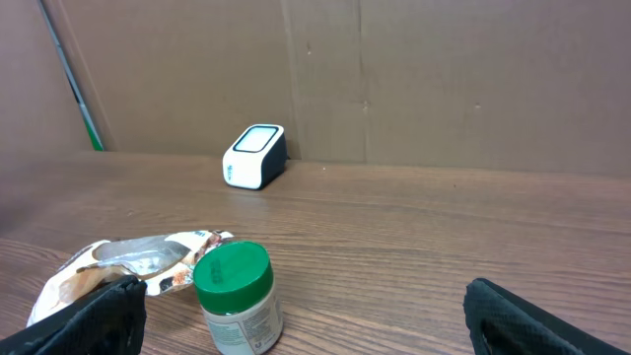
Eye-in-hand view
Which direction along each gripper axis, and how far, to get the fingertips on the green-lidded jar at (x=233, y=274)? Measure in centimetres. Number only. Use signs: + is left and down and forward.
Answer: (6.6, 11.2, 13.4)
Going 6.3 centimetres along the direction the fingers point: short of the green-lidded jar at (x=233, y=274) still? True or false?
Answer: True
